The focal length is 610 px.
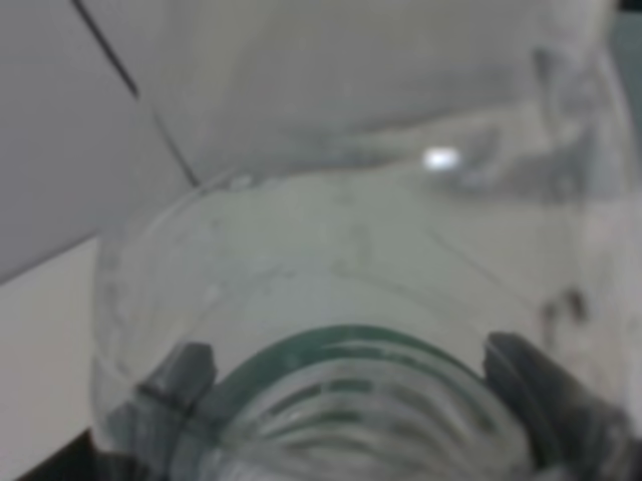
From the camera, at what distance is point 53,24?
1.153ft

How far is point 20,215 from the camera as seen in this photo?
15.76 inches

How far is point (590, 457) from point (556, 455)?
0.040 ft

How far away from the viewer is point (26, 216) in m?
0.40

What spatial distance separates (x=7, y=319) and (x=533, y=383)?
309mm

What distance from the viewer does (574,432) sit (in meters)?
0.09

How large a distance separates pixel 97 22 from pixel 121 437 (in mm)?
337

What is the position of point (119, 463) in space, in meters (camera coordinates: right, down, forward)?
(-0.027, 0.028, 0.079)

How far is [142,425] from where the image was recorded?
0.09 m

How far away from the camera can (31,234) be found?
0.41m

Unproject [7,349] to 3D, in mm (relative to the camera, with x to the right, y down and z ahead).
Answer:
(-164, 54, 315)

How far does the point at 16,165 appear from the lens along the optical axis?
15.44 inches

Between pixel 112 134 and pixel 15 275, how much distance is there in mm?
107

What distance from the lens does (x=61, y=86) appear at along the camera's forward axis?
1.245 feet

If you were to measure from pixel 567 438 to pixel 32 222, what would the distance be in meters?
0.39

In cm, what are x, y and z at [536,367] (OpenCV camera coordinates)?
(3.6, 2.1, 10.6)

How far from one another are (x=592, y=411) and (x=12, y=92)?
378 millimetres

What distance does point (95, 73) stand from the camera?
1.252 ft
